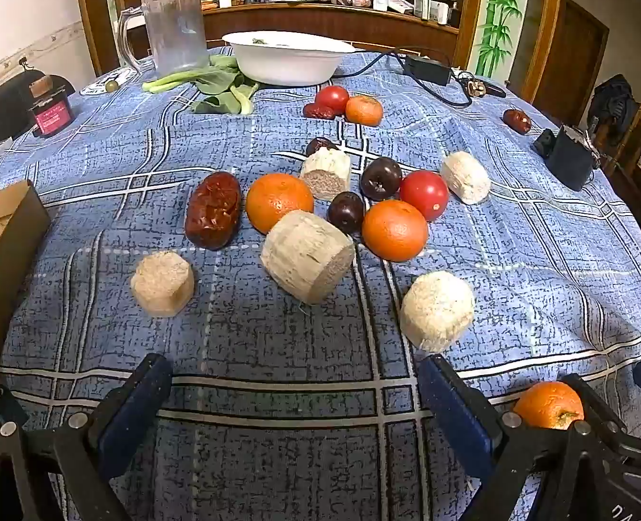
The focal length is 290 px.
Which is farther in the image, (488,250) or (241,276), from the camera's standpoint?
(488,250)

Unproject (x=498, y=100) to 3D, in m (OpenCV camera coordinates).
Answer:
(0.296, -0.261, 0.362)

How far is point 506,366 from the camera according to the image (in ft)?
0.367

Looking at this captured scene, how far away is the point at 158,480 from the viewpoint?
7.2 cm

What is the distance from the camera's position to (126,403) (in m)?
0.064

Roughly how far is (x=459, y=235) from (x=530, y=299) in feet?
0.189

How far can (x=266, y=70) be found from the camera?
25.4cm

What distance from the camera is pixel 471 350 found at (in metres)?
0.117

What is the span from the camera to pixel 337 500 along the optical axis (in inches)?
3.08

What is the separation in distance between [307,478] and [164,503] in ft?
0.180

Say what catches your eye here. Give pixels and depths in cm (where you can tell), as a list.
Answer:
- big wrinkled red date (213, 209): 13.0 cm
- orange (363, 110): 22.4 cm
- blue checked tablecloth (287, 340): 11.6 cm
- white bowl (287, 61): 24.1 cm
- clear plastic jug (174, 27)
- red tomato (425, 194): 15.1 cm

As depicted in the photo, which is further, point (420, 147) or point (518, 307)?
point (420, 147)

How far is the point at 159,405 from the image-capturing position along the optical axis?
0.083 metres

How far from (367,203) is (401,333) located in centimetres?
8.3

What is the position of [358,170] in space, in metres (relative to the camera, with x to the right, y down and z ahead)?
(0.026, -0.061, 0.191)

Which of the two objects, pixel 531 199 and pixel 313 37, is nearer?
pixel 531 199

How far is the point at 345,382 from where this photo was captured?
107 millimetres

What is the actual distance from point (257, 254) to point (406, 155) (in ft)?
0.452
